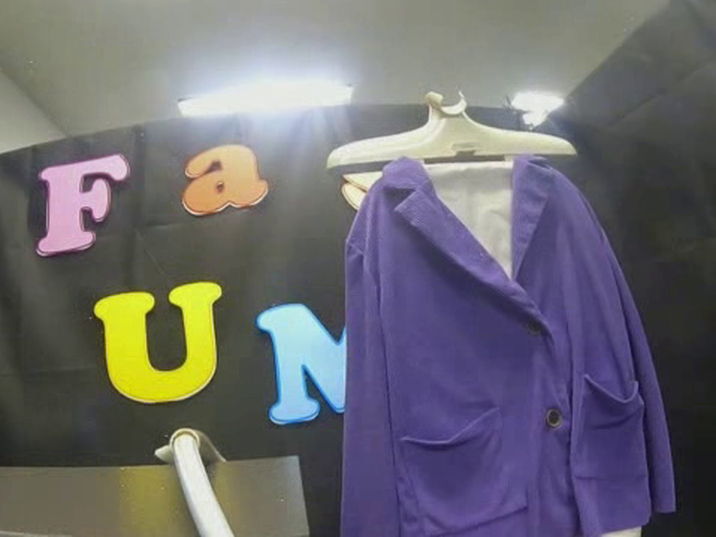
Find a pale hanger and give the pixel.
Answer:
[449, 136]

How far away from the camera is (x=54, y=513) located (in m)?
0.33

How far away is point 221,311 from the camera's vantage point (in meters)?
1.13

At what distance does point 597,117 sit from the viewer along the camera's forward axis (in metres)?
1.22

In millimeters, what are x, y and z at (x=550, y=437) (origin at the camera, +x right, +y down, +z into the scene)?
(239, 216, 522)

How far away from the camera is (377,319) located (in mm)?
584

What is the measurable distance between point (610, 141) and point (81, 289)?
1.45 metres

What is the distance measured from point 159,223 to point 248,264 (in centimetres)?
27.1

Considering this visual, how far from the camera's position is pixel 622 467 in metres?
0.52

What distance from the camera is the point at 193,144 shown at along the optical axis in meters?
1.29

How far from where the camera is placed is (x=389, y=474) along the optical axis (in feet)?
1.70

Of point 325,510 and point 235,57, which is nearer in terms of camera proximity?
point 325,510

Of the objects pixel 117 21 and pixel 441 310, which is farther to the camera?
pixel 117 21

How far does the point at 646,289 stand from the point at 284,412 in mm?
933

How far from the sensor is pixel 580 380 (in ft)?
1.79

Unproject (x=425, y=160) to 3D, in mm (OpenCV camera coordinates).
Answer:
(101, -182, 699)

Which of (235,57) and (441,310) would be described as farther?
(235,57)

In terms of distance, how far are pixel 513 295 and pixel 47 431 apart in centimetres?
104.3
